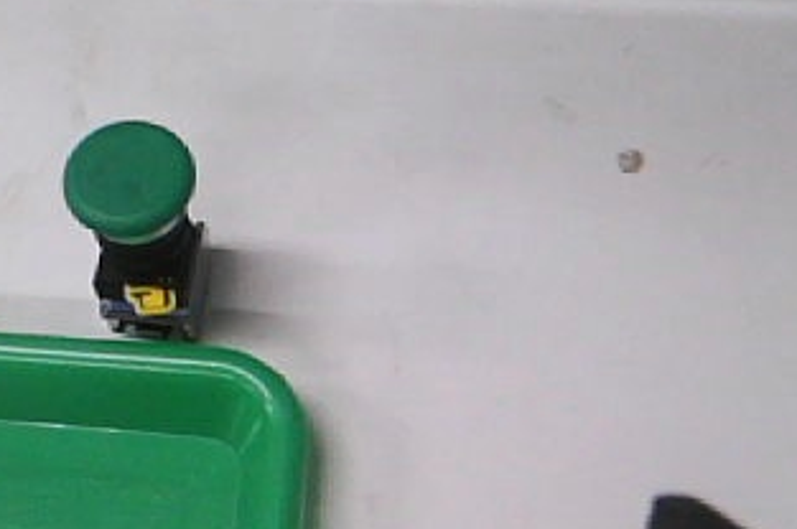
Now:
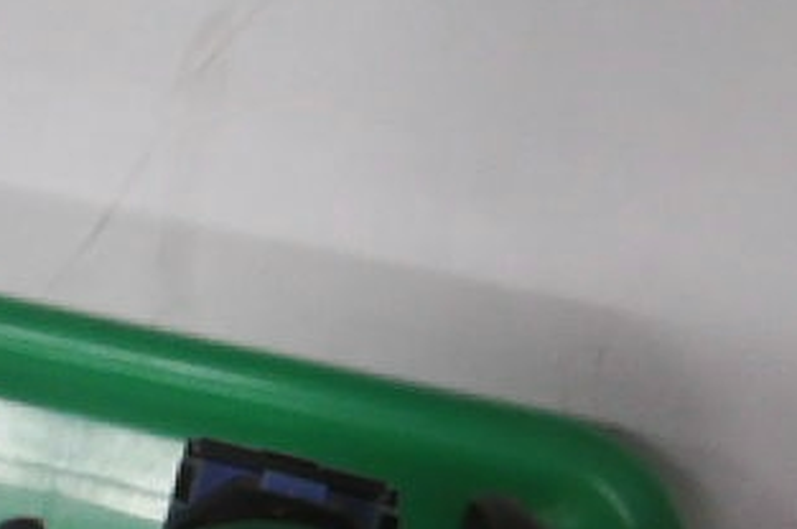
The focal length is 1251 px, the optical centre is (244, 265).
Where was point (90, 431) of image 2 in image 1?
out of view
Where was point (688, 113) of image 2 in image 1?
[305, 197]
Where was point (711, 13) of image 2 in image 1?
[313, 145]
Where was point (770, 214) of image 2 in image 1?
[360, 246]
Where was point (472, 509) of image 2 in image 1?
on the gripper
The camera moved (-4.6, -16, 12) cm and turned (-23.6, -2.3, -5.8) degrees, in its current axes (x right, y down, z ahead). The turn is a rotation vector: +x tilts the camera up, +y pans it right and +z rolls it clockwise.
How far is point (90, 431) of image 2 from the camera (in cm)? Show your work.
In image 1: out of view, so can't triangulate
Depth by eye ≈ 26.9 cm
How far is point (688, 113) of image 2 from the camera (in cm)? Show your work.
In image 1: (305, 197)
Lens distortion: small
With the camera's turn undone = (305, 197) rotated by (23.6, 2.3, 5.8) degrees = (402, -354)
Shift in y = -354 - 113 = -467 px
Pixels from centre = -354 - 265 = -619 px
Depth = (focal length * move down - pixels from centre * move ahead) / shift = (1251 * (-16) - (-619) * 12) / (-467) = (-20016 - (-7428)) / (-467) = -12588 / (-467) = 27.0 cm
